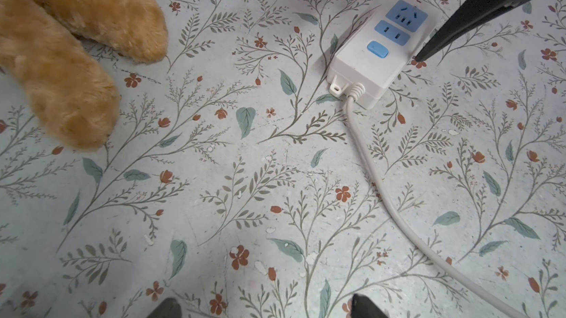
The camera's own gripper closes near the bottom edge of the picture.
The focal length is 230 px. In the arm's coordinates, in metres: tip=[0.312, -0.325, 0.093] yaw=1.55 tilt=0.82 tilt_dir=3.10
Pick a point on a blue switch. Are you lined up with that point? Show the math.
Blue switch: pixel (374, 47)
Spot straight below the gripper: (270, 290)
Gap right in the picture ≈ 0.103 m
Gap up in the picture ≈ 0.206 m
Picture right, in the arm's axes = (cos(yaw), sin(yaw)) = (cos(1.55), sin(1.55)) = (0.021, 1.000)
Picture up, in the arm's axes = (-sin(yaw), cos(yaw)) = (-1.000, 0.021)
Move = gap right × picture right + gap up × picture up = 0.103 × (0.021, 1.000) + 0.206 × (-1.000, 0.021) = (-0.204, 0.107) m
New position = tip + move = (0.312, -0.325) + (-0.204, 0.107) = (0.108, -0.218) m
Distance to move = √((-0.204)² + 0.107²) = 0.230 m
Lined up (within 0.02 m)? 0.230 ≥ 0.02, so no
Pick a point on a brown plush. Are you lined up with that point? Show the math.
Brown plush: pixel (22, 16)
Spot straight below the gripper: (270, 290)
Gap right in the picture ≈ -0.193 m
Gap up in the picture ≈ 0.187 m
Picture right, in the arm's axes = (cos(yaw), sin(yaw)) = (cos(1.55), sin(1.55)) = (0.021, 1.000)
Picture up, in the arm's axes = (-sin(yaw), cos(yaw)) = (-1.000, 0.021)
Move = gap right × picture right + gap up × picture up = -0.193 × (0.021, 1.000) + 0.187 × (-1.000, 0.021) = (-0.191, -0.189) m
New position = tip + move = (0.312, -0.325) + (-0.191, -0.189) = (0.121, -0.514) m
Distance to move = √((-0.191)² + (-0.189)²) = 0.269 m
Lined up (within 0.02 m)? 0.269 ≥ 0.02, so no
